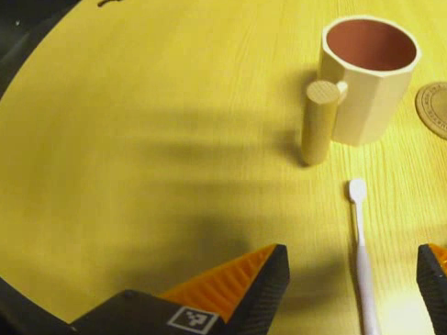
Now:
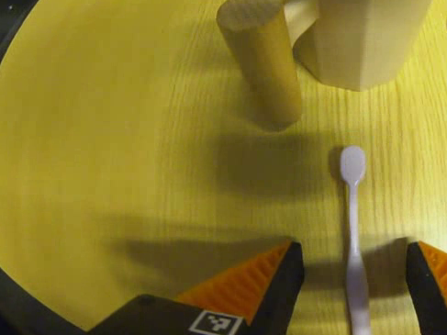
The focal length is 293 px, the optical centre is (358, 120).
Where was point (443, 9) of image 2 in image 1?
[413, 91]
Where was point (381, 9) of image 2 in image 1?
[382, 96]
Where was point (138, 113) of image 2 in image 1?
[184, 150]
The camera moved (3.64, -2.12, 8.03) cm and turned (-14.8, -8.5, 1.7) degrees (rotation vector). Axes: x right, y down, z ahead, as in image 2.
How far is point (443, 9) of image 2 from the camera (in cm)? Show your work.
Same point in image 1: (413, 91)
Lens distortion: too large to triangulate
Depth by eye ~ 20.9 cm
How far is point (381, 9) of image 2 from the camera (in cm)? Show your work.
Same point in image 1: (382, 96)
Lens distortion: too large to triangulate
Depth by eye ~ 11.2 cm
